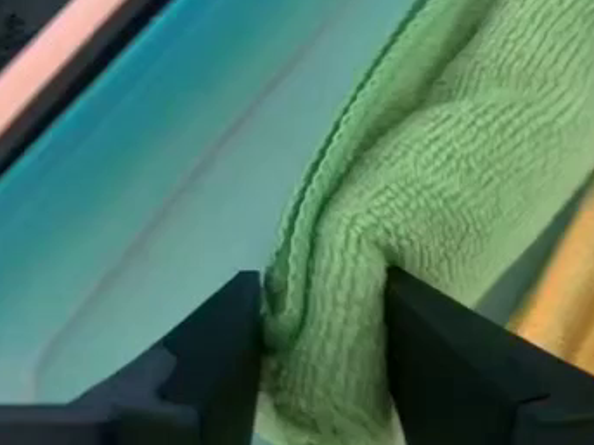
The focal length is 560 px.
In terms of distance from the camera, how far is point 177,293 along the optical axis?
16.2cm

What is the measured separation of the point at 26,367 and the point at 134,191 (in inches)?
2.27

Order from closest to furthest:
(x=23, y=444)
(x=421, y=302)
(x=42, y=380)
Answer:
(x=23, y=444) → (x=421, y=302) → (x=42, y=380)

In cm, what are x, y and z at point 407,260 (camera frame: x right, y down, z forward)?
(2.0, 0.7, 10.7)

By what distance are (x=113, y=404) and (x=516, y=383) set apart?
44 mm

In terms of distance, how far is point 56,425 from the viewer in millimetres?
35

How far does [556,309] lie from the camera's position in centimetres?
15.1

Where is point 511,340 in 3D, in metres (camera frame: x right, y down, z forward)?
(0.028, 0.015, 0.076)

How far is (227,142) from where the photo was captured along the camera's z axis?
0.174 m

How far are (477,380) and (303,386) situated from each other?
0.123 ft

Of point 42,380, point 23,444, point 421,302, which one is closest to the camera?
point 23,444

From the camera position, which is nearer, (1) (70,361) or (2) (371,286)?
(2) (371,286)

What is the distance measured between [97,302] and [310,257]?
3.27 inches

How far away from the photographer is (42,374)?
0.153m

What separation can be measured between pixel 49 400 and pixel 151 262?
46mm

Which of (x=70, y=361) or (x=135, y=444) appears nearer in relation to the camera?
(x=135, y=444)

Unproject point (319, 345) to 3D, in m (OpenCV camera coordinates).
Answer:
(0.004, 0.021, 0.097)

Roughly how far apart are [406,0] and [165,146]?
0.096 meters

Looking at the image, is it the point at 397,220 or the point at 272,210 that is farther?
the point at 272,210

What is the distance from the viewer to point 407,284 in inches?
3.81

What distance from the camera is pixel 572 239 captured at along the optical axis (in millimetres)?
161

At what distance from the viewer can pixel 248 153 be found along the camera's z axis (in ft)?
0.570

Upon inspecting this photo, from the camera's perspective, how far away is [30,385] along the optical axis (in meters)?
0.152
